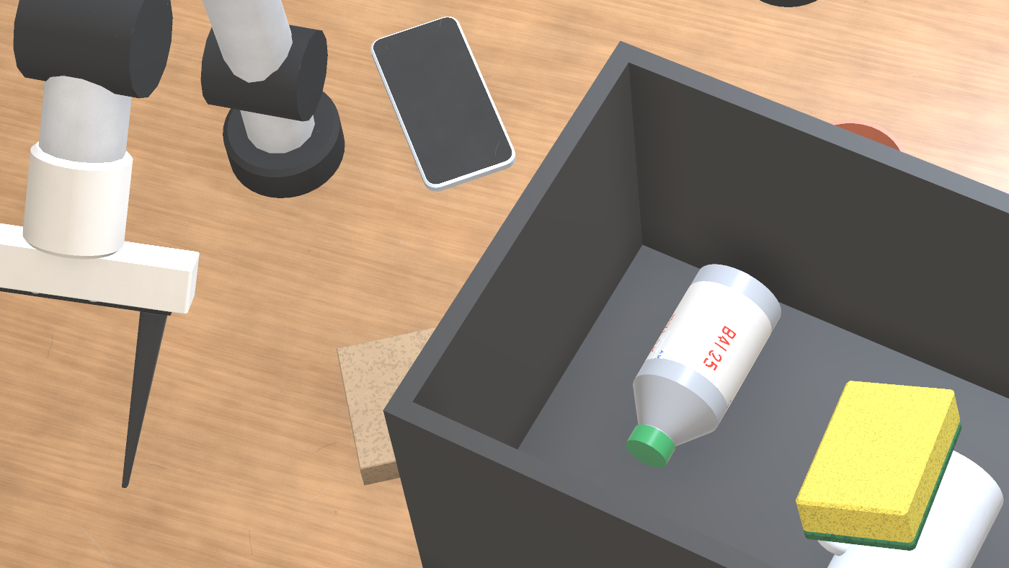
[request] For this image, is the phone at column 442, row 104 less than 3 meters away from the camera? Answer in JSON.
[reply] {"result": true}
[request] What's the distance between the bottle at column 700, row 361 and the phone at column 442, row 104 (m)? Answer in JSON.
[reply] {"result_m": 0.32}
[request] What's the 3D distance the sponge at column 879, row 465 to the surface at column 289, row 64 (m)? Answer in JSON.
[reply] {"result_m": 0.50}
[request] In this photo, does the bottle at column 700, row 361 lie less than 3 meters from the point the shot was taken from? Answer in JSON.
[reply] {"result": true}
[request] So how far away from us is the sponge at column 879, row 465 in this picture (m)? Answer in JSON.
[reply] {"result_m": 1.65}
